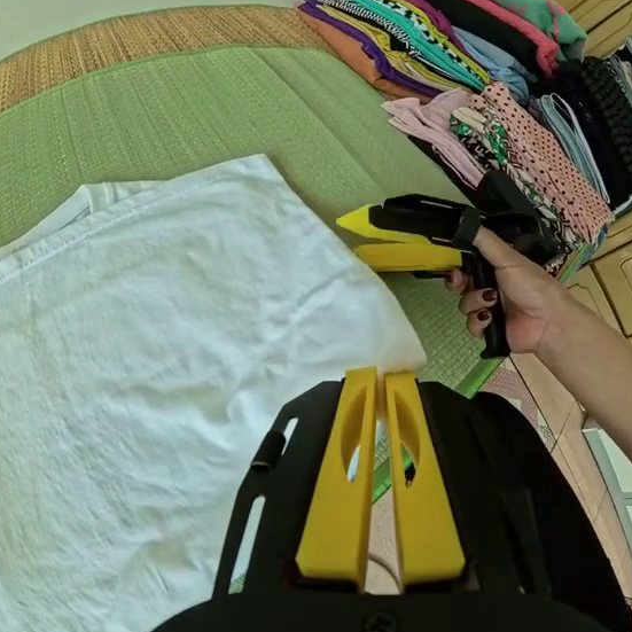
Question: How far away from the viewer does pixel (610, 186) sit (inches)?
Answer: ~25.2 in

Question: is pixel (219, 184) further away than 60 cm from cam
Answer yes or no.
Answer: No

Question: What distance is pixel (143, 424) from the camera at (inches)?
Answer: ~10.3 in

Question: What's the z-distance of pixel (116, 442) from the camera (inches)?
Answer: ~9.8 in

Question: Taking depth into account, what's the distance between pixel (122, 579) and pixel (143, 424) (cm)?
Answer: ~14.1 cm

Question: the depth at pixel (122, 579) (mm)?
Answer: ~192 mm

